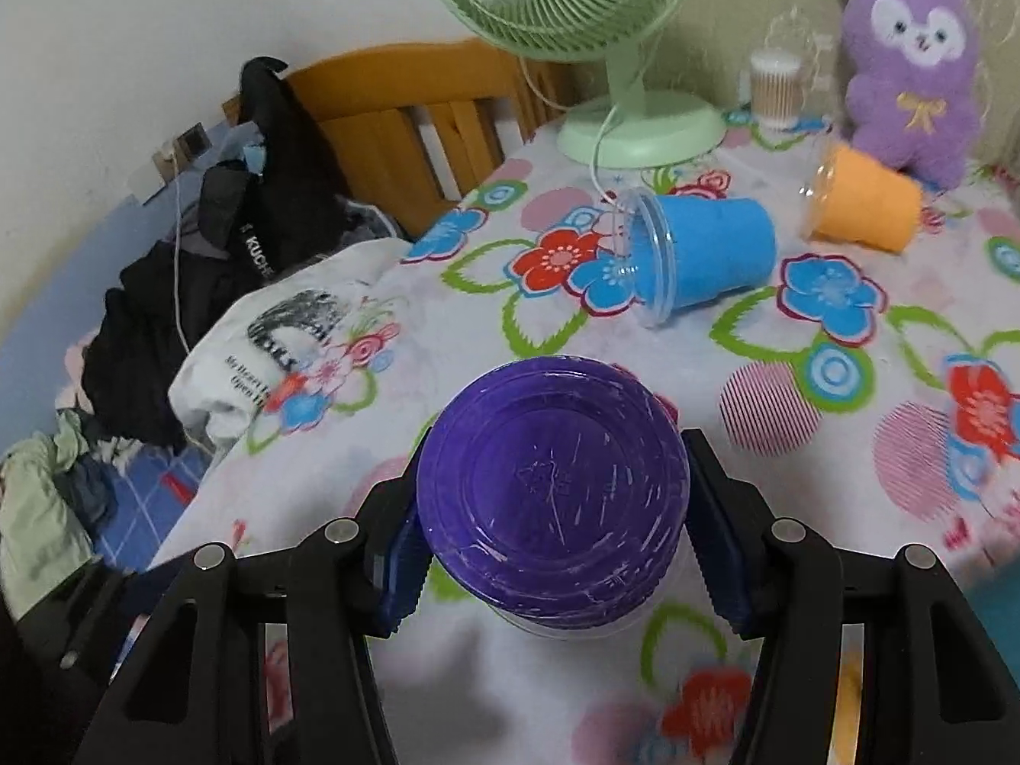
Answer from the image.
Input: From where the camera sits, is the purple plush toy closer or farther than the purple cup?
Output: farther
Input: Is it left or right that the purple plush toy needs to move in order to be horizontally centred in the image?
Output: left
Input: Image-space vertical direction needed to move the small container at (683, 250) onto the purple plush toy: up or down?
Output: up
Input: Keeping the purple cup where it is, which way must the purple plush toy be moved to reach it, right or left?
Output: left
Input: Toward the small container at (683, 250), how far does the purple cup at (552, 484) need to go in each camera direction: left/right, up/down, forward/back? [mm]
Output: 63 right, 66 up, 146 forward
Input: Is the width of the small container at (683, 250) under 39 mm?
Output: no
